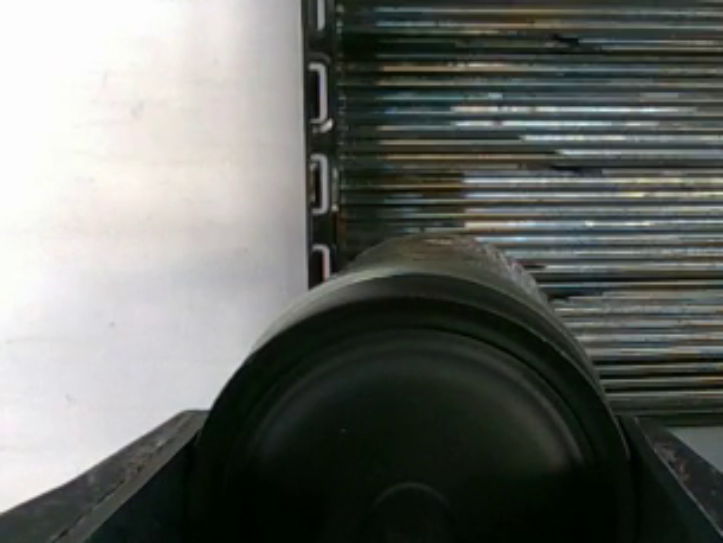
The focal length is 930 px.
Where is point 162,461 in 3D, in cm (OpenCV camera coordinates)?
(-2.5, 2.5, 12.2)

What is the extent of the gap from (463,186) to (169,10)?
11.9 centimetres

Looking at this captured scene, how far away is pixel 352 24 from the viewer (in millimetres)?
329

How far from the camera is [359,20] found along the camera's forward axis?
329mm

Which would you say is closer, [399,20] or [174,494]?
[174,494]

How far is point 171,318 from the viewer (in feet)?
1.114

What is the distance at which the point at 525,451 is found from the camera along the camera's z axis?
0.385 feet

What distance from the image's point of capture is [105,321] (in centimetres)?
34.0

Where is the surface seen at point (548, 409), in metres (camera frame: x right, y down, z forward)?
(0.024, 0.018, 0.118)

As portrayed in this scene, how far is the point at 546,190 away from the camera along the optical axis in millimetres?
327

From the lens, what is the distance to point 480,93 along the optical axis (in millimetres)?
328

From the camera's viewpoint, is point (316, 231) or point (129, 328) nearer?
point (316, 231)

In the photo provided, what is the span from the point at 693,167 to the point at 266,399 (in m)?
0.248

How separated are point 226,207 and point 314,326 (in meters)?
0.224

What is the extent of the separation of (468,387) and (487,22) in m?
0.236

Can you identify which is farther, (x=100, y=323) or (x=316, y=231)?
(x=100, y=323)

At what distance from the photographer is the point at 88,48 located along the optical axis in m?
0.338

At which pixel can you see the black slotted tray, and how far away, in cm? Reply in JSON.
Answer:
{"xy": [707, 110], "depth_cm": 32.6}
